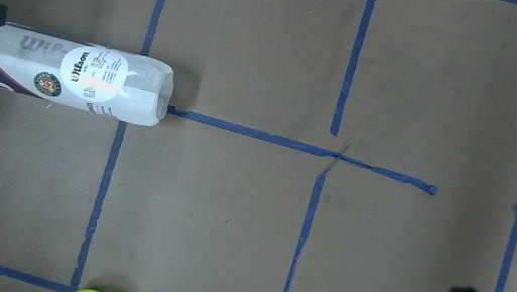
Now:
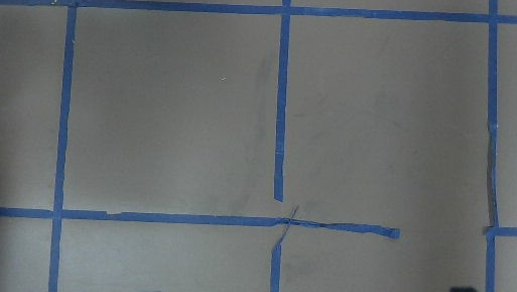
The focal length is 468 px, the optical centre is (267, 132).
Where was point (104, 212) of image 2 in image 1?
[173, 107]
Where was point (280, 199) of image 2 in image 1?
[335, 134]
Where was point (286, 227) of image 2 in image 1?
[334, 161]
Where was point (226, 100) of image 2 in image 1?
[307, 32]
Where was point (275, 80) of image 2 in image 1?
[356, 24]
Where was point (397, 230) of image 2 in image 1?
[435, 188]
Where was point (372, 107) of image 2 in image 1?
[439, 70]
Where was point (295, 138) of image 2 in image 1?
[362, 82]
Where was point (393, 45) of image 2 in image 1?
[473, 18]
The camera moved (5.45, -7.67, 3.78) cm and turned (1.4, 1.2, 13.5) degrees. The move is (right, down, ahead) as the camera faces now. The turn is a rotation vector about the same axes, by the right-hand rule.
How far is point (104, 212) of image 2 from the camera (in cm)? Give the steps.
In image 1: (173, 107)
Lens distortion: small
With the camera's turn undone = (173, 107) rotated by (-1.4, -1.2, -13.5) degrees = (161, 142)
Disparity in y = 142 - 212 = -70 px
Pixels from centre = 142 - 132 = 10 px
Depth = (focal length · move down - pixels from centre · move ahead) / disparity = (468 · (-7.67) - 10 · 3.78) / (-70) = (-3589.56 - 37.8) / (-70) = -3627.36 / (-70) = 51.8 cm
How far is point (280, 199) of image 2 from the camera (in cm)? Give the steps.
In image 1: (335, 134)
Lens distortion: small
With the camera's turn undone = (335, 134) rotated by (-1.4, -1.2, -13.5) degrees = (325, 131)
Disparity in y = 131 - 199 = -68 px
Pixels from centre = 131 - 132 = -1 px
Depth = (focal length · move down - pixels from centre · move ahead) / disparity = (468 · (-7.67) - (-1) · 3.78) / (-68) = (-3589.56 - (-3.78)) / (-68) = -3585.78 / (-68) = 52.7 cm
